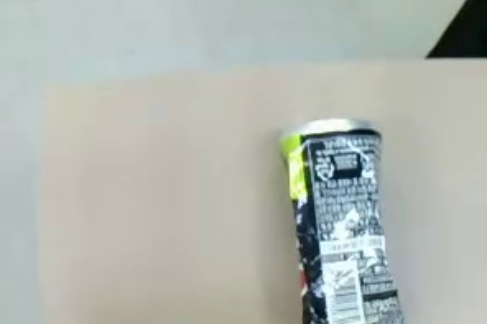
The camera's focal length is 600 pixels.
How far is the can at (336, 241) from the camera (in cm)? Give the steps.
Real size ≈ 3.9 cm
Edges: (298, 245), (383, 237)
Size in pixels = √((383 − 298)² + (245 − 237)²) = 85 px
Depth = focal length × real size / size in pixels = 600 × 3.9 / 85 = 27.5 cm
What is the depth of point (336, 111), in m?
0.321
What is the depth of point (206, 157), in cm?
31.4
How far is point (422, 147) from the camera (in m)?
0.322
